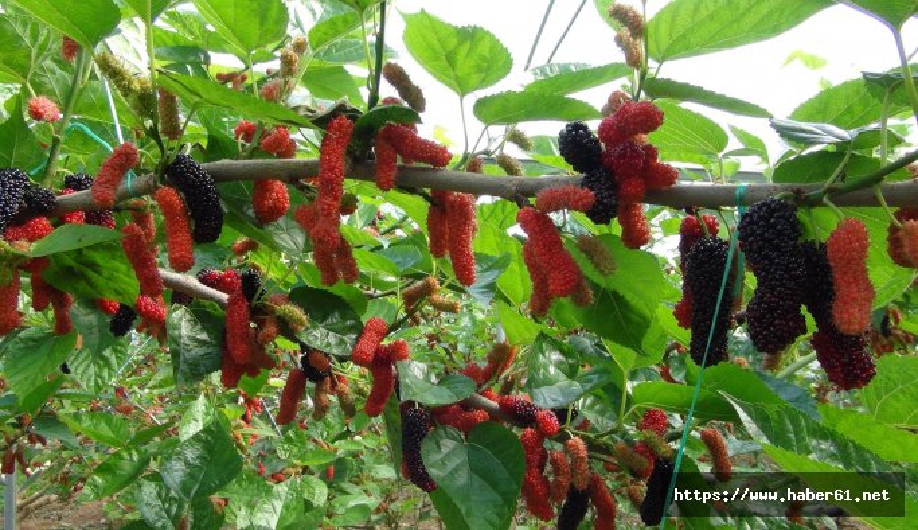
I want to know how far the serrated leaf at (x=229, y=98) is from the cluster of mulberries at (x=773, y=273). I need it in inches.
Around 6.6 inches.
Please work out how wide the black mulberry at (x=706, y=297) is. I need it in inches.
Around 0.5 inches.
What's the end-to-end length of the red mulberry at (x=850, y=276)? I need it in inches.
Around 1.2 inches.
Please estimate the real-world length of the cluster of mulberries at (x=773, y=273), taking its longest visible dimension. I need it in inches.
Around 1.7 inches.
